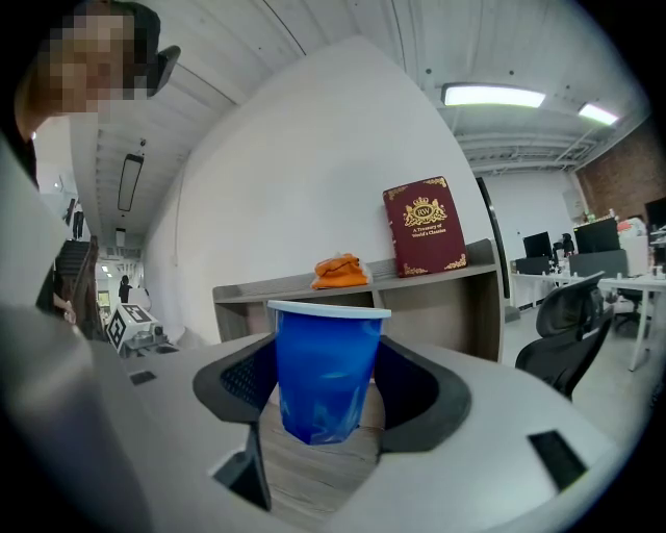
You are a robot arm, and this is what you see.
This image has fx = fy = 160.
Q: Find a dark red book. Give the pixel, then the depth in inches.
A: (x=427, y=228), 12.7 inches
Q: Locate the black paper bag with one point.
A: I don't see the black paper bag anywhere in the frame.
